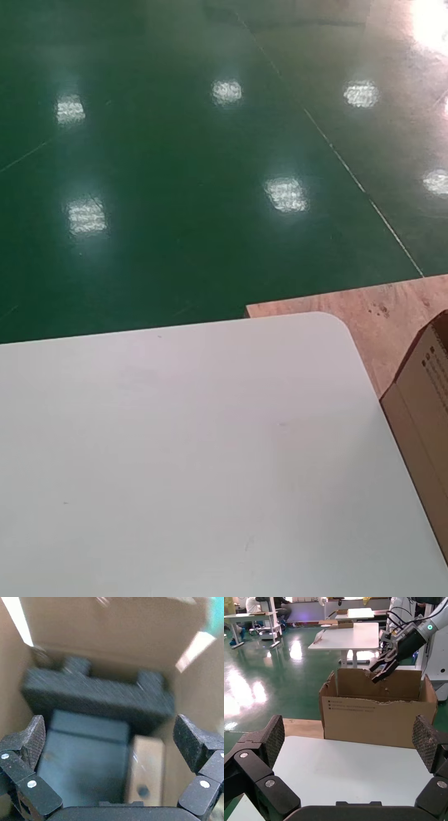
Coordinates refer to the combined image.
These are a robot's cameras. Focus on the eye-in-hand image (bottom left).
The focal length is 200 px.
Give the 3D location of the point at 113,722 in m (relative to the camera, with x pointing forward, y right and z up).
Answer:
(0.418, 0.001, -0.028)

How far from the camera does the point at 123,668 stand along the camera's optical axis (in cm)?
38.8

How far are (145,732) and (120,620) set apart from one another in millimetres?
236

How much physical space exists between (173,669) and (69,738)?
0.24m

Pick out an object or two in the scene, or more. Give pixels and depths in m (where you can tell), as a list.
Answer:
- grey-blue block (85,765): 0.408 m
- small box (145,771)

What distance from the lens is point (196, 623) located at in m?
0.28

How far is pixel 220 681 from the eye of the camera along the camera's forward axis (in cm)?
25.5

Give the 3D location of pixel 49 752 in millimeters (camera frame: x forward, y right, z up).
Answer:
(409, -129, -89)

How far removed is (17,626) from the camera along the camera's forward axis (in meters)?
0.31

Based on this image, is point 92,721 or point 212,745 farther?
point 92,721

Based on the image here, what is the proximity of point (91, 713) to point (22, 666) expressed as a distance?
0.15 meters

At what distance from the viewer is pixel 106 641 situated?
1.109ft

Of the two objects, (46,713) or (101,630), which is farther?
(46,713)

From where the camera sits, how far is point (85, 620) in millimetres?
304

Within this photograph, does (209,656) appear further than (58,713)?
No

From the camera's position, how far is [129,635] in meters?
0.32

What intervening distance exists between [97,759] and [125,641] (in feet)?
0.76

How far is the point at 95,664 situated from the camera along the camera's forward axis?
0.39 meters
